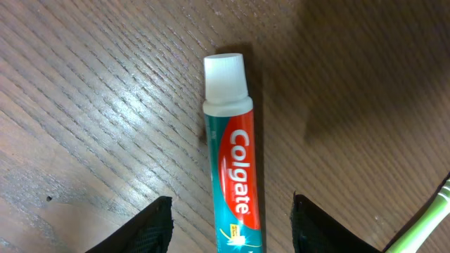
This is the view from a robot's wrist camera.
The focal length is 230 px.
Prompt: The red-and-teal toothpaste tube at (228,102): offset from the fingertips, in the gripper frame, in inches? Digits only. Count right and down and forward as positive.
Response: +0.1, -1.5, +0.8

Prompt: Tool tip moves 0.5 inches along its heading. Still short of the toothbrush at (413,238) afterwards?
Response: yes

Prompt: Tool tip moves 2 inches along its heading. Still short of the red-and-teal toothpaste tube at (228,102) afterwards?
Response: no

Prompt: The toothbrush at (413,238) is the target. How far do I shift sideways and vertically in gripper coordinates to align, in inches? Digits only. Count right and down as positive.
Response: +4.6, +2.0

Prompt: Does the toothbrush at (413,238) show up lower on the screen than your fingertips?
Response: yes

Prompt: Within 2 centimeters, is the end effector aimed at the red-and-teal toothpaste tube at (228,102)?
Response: no

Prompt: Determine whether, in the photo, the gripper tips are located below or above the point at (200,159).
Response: below

